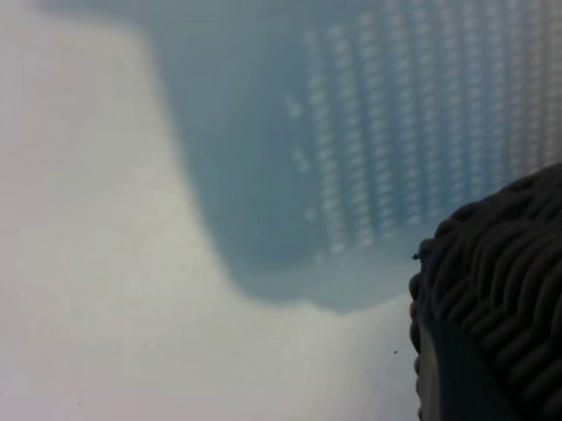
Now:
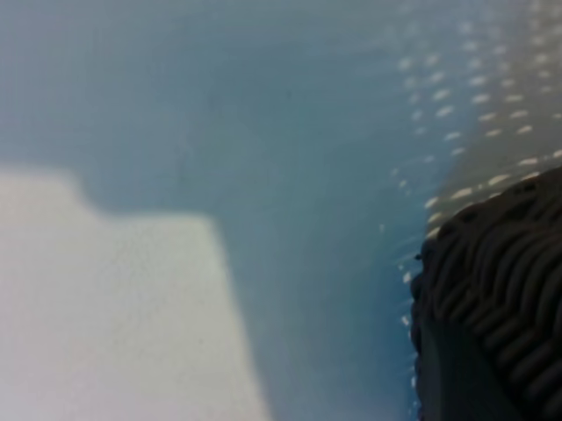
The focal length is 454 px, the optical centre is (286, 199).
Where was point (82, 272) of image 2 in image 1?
out of view
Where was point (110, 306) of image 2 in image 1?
out of view
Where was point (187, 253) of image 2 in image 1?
out of view
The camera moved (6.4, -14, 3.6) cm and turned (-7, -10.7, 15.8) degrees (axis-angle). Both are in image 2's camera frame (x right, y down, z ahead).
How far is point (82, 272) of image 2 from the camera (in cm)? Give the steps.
Same point in image 1: out of view, so can't triangulate
Estimated depth ~ 11.3 cm
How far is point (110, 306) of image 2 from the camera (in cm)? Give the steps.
Same point in image 1: out of view, so can't triangulate
Estimated depth ~ 11.9 cm
